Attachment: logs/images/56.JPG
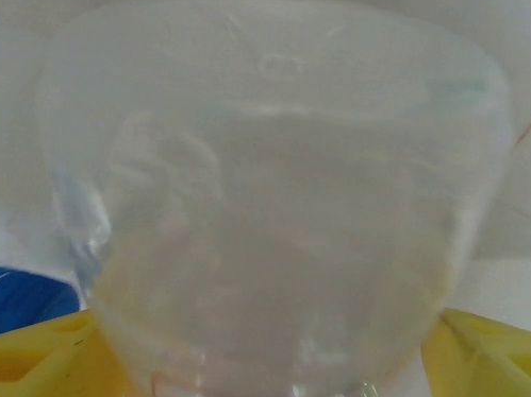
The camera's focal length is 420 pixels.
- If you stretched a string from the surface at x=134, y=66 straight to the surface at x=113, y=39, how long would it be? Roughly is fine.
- 7 millimeters
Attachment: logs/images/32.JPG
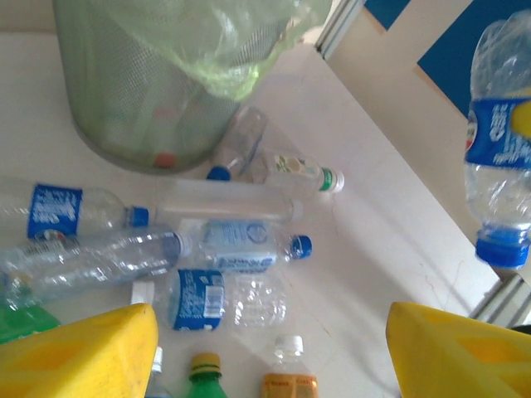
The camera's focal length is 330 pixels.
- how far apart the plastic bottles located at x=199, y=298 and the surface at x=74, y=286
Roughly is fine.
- 110 millimeters
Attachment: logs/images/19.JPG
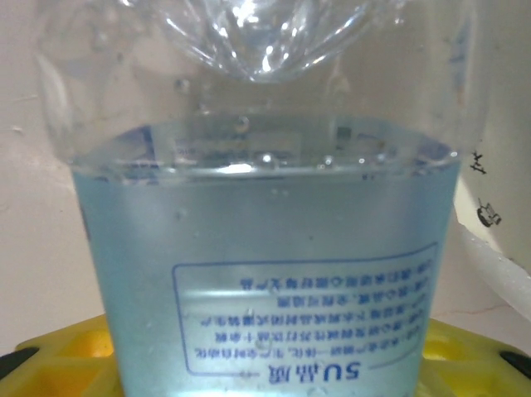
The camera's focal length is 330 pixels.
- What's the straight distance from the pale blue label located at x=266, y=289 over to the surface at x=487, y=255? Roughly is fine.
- 96 millimeters
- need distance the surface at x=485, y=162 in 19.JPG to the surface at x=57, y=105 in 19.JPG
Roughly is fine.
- 125 millimeters
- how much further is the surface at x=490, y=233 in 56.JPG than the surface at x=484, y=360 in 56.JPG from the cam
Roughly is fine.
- 29 millimeters
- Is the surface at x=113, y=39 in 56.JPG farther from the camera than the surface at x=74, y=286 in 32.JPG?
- Nope
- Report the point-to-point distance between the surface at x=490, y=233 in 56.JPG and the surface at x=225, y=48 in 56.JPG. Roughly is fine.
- 75 millimeters
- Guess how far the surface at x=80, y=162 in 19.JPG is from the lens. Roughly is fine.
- 92 millimeters
